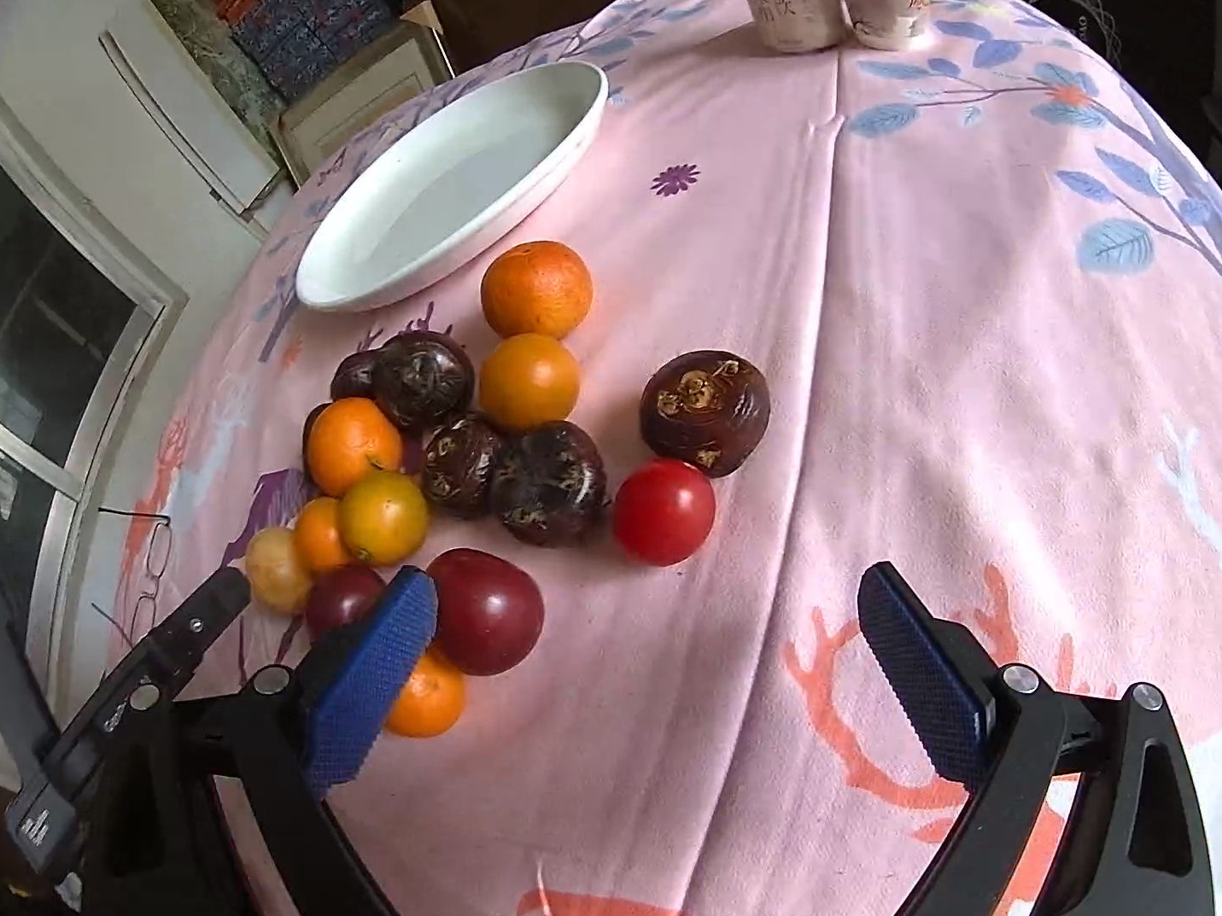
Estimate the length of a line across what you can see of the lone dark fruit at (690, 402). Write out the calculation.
Real size ≈ 4.0 cm
Opposite edges: (647, 384), (764, 434)
Apparent size = √((764 - 647)² + (434 - 384)²) = 127 px
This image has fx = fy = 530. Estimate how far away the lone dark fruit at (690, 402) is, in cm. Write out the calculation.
Distance = focal length · real size / apparent size = 530 · 4.0 / 127 = 16.7 cm
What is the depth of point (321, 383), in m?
0.285
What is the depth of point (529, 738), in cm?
14.0
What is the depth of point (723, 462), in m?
0.153
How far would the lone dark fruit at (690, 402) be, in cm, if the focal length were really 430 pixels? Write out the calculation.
Distance = focal length · real size / apparent size = 430 · 4.0 / 127 = 13.5 cm
